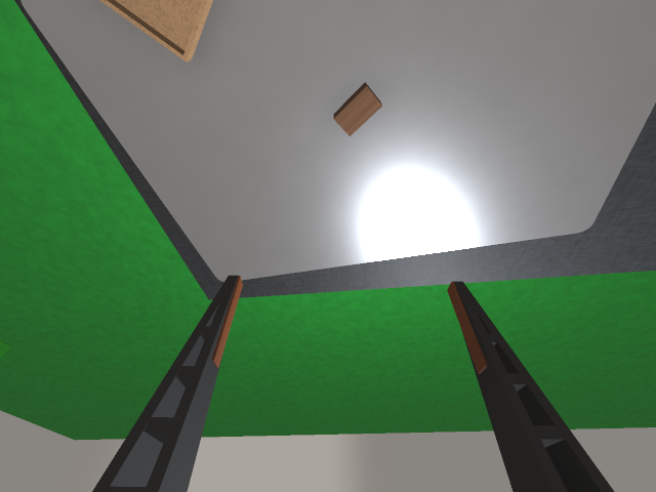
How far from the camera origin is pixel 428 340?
2.255 meters

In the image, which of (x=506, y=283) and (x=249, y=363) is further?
(x=249, y=363)

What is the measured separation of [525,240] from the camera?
0.456m

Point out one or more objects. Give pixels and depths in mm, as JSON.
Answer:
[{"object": "block", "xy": [357, 110], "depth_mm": 310}]

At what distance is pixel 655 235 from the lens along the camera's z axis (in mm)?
447

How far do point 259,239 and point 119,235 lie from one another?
1.508 m

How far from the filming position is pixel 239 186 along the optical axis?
1.299 feet

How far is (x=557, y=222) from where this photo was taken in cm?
43.2

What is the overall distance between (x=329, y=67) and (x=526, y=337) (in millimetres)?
2625

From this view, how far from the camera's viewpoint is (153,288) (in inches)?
73.11

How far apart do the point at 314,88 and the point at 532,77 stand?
236 mm

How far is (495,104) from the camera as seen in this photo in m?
0.321

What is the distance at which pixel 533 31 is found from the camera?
0.277m

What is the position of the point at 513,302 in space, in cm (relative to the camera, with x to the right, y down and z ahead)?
(126.0, 38.7, 191.3)

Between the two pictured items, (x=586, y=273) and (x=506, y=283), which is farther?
(x=506, y=283)

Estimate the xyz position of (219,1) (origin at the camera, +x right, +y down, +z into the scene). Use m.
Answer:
(-0.102, -0.231, 0.265)

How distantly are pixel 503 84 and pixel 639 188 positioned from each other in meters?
0.272
